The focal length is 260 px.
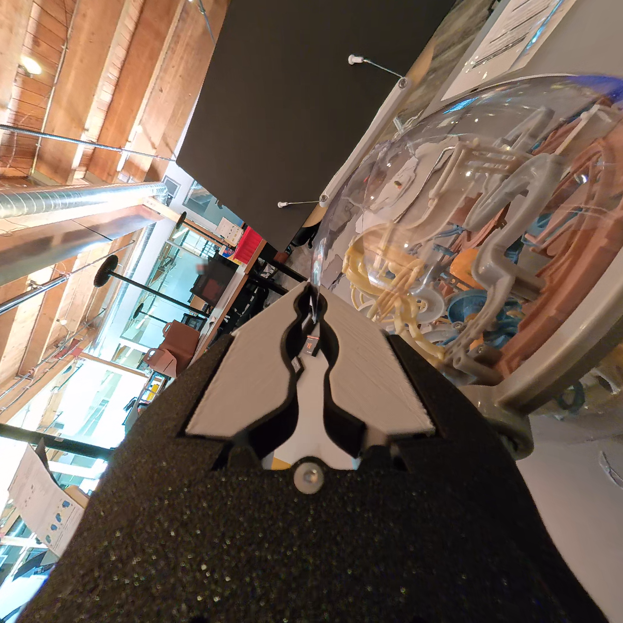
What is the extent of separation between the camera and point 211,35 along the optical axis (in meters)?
4.891

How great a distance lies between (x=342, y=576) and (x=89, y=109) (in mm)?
4970

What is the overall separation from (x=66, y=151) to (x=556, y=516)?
5143mm

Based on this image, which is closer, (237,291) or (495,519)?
(495,519)

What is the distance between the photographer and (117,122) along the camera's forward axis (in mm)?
4267

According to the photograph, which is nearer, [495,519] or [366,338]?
[495,519]

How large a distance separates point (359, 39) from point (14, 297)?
17.881 ft

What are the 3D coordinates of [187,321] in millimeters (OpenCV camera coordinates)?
(-1894, 156, 3989)

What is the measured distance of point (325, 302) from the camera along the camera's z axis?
4.53 inches

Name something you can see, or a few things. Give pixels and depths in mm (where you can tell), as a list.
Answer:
- silver duct (81, 198): 3250 mm
- black panel (303, 111): 433 mm
- printed sheet (506, 37): 474 mm
- plastic package (315, 305)
- red bin (249, 249): 1814 mm
- clear maze globe (471, 253)

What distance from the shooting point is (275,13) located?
1.306 ft

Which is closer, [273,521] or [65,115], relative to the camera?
[273,521]

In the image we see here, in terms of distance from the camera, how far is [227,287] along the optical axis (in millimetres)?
2518

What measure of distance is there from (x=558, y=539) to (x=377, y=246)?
0.209 metres

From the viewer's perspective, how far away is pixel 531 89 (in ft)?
0.369

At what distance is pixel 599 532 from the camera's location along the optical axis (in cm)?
14.8

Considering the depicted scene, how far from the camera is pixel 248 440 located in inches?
2.52

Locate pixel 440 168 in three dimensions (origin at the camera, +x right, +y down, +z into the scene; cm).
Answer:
(6.4, -7.1, 13.0)
